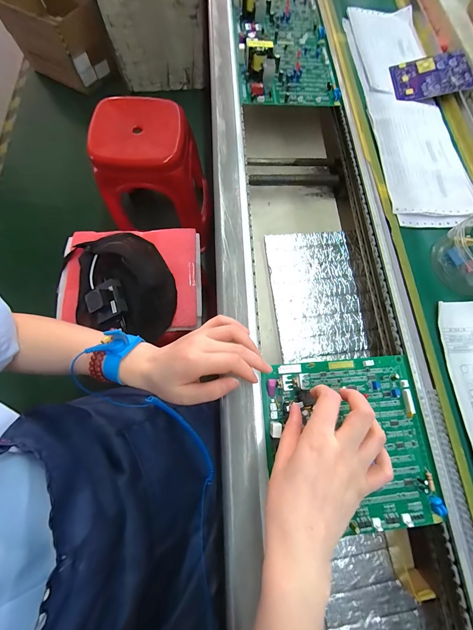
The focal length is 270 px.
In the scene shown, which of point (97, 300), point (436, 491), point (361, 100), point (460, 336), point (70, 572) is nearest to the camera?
point (70, 572)

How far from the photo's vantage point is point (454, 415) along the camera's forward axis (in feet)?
0.980

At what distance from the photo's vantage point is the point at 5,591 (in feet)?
0.652

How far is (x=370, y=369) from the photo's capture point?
1.076 ft

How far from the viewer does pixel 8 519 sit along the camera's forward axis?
210 millimetres

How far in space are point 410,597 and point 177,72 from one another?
6.367ft

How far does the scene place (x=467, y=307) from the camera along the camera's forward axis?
0.331 meters

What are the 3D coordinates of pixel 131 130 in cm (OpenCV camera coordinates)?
(-31.0, -56.1, 80.2)

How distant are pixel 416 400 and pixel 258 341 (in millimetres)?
208

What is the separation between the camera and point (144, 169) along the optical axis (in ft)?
2.635

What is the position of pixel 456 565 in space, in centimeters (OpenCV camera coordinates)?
(23.0, 25.9, 27.8)

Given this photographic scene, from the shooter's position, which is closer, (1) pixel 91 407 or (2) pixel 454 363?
(2) pixel 454 363

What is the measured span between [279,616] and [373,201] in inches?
18.15

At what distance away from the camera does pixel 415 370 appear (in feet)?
1.055

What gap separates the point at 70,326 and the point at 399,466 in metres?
0.418

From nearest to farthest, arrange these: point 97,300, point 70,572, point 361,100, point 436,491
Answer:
point 70,572 → point 436,491 → point 361,100 → point 97,300

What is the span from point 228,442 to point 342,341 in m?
0.243

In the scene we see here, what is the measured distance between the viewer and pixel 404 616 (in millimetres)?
344

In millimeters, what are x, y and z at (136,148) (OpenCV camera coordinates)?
(-298, -510, 809)

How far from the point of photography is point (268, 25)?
502mm

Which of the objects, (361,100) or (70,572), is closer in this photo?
(70,572)

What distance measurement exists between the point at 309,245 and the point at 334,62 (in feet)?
1.181

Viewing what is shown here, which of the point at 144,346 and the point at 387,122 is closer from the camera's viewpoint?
the point at 144,346
